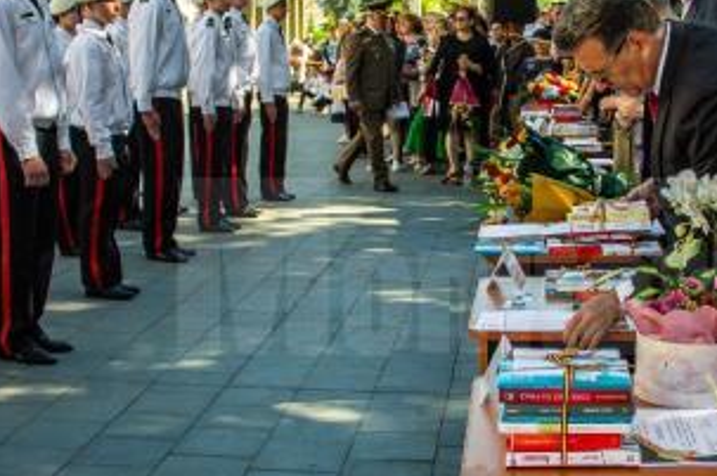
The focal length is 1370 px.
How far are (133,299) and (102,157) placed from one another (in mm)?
883

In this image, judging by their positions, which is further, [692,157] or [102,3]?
[102,3]

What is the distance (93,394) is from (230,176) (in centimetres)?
547

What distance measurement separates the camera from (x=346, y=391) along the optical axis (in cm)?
638

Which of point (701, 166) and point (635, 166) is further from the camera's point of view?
point (635, 166)

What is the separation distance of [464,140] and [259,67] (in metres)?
3.00

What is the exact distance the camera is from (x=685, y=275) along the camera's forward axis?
10.8 ft

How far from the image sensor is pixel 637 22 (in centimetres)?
371

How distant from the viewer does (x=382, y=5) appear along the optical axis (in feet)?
47.8

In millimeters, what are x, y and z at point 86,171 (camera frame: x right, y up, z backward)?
(-1671, 408, -8695)

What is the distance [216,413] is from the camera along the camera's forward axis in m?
6.07

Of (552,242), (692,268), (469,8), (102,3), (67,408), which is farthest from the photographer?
(469,8)

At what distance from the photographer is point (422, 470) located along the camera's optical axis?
5.20 meters

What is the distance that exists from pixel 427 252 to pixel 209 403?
13.5ft

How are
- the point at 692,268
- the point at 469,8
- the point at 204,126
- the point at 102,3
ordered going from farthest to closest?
1. the point at 469,8
2. the point at 204,126
3. the point at 102,3
4. the point at 692,268

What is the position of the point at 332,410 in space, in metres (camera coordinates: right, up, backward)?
(-0.11, -0.76, -6.06)

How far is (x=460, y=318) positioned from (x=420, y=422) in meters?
2.12

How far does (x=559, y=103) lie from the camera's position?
485 inches

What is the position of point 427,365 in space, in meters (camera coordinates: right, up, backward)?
(0.34, -0.64, -6.81)

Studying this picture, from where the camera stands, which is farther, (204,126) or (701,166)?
(204,126)

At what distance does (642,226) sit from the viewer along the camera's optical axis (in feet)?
15.9

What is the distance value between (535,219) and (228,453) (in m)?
1.53

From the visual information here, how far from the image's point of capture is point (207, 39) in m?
11.0
